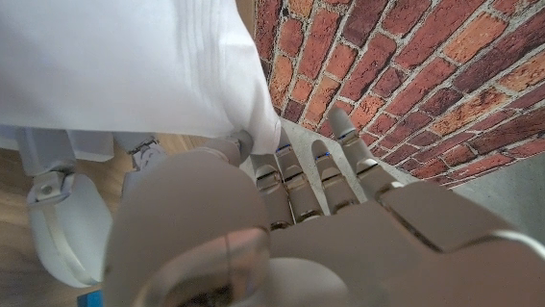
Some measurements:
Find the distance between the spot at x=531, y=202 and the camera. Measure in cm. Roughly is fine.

93 centimeters

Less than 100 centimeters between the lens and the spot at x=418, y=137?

yes

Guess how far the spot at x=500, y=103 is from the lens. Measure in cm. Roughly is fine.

49 centimeters

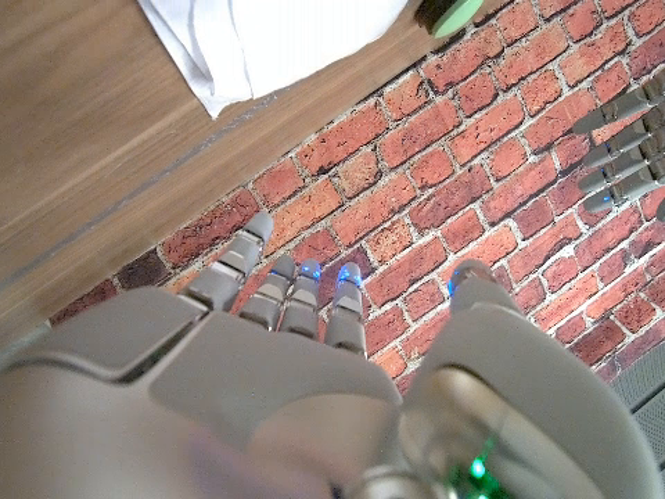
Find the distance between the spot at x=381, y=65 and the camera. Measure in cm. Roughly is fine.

48 centimeters

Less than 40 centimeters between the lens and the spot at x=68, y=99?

yes

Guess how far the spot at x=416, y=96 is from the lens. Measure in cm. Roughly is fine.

63 centimeters

